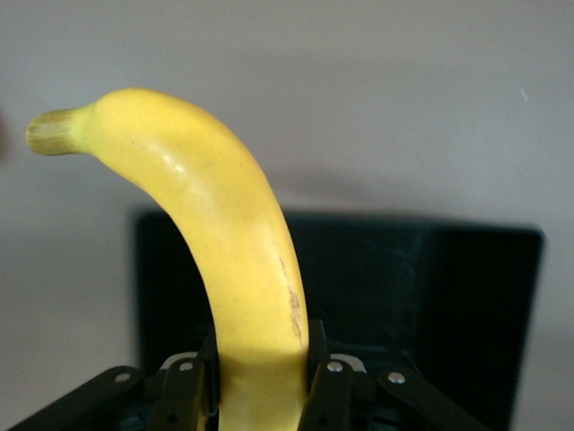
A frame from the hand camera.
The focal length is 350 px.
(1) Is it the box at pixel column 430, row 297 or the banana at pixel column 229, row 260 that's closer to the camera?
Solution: the banana
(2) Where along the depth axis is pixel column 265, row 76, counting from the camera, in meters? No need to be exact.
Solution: ~0.34 meters
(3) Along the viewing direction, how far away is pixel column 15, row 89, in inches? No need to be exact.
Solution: ~13 inches
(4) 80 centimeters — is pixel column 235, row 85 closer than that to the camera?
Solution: yes
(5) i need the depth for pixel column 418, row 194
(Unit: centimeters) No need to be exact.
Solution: ~36 centimeters
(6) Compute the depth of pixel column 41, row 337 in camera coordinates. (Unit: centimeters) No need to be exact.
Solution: ~38 centimeters
